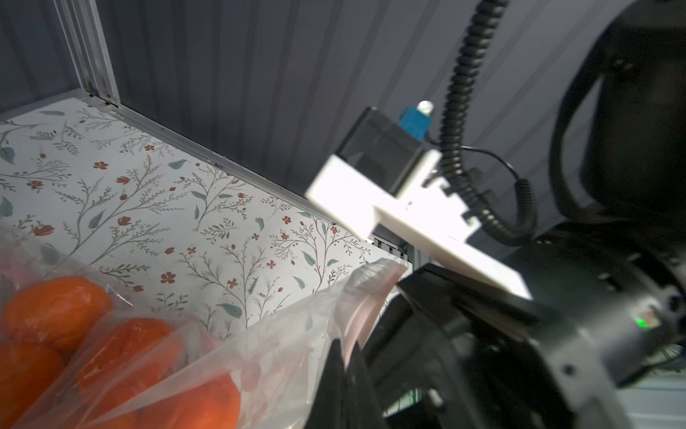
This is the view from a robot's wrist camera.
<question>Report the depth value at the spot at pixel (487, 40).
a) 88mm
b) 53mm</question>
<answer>a</answer>
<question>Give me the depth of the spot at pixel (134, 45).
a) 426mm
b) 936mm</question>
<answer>a</answer>
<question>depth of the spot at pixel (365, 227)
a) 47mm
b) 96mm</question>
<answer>b</answer>
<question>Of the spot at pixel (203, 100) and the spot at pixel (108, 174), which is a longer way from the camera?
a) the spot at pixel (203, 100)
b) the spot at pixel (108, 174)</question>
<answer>a</answer>
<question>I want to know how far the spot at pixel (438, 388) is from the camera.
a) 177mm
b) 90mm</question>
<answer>b</answer>
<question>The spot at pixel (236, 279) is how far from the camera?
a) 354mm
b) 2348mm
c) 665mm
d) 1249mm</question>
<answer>a</answer>
